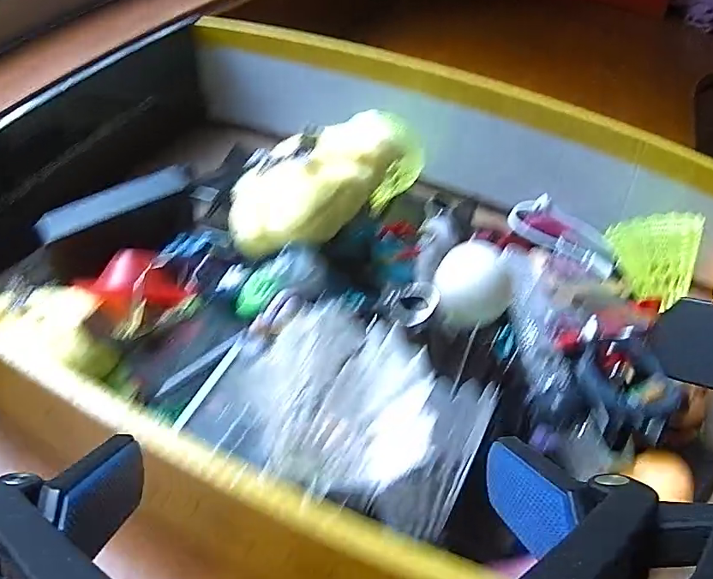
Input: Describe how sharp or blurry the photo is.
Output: Noticeably motion-blurred.
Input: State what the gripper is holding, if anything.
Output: Nothing that can be seen.
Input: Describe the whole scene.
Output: A shallow box with yellow-edged sides is filled with a jumble of small, colorful items, including a white ball, something yellow and fluffy, and a neon yellow-green netted object. Black gripper fingers with blue pads reach in from the bottom of the view. The box appears to rest on a brown surface.
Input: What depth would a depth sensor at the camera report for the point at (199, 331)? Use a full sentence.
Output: The range from the camera to the point at (199, 331) is 0.324 m.
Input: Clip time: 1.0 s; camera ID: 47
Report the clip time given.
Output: The clip time is 1.0 s.
